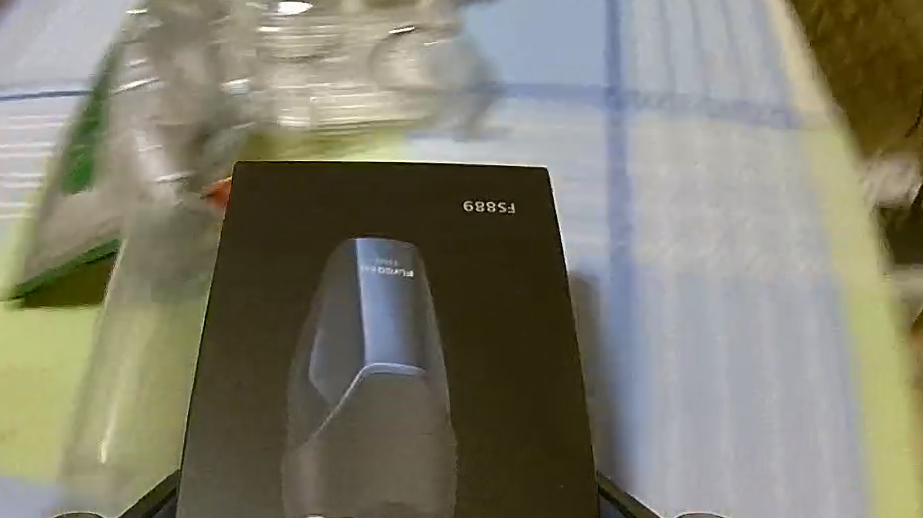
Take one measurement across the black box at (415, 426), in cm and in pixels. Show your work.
Actual span ≈ 7.0 cm
Opposite edges: (189, 420), (588, 431)
Apparent span = √((588 - 189)² + (431 - 420)²) = 399 px
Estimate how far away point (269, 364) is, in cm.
13.2
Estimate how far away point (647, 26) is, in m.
0.282
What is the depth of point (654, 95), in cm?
25.8
